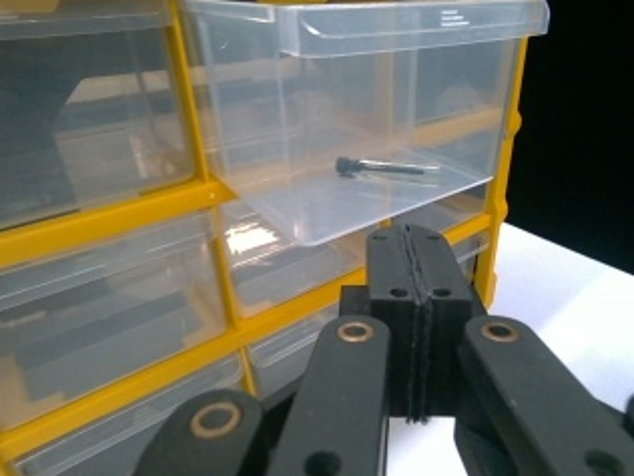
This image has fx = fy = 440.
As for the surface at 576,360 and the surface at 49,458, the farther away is the surface at 576,360.
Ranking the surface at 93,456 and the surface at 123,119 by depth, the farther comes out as the surface at 93,456.
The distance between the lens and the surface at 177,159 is 8.5in.
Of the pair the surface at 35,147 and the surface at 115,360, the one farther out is the surface at 115,360.
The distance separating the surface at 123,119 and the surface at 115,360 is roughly 4.8in.
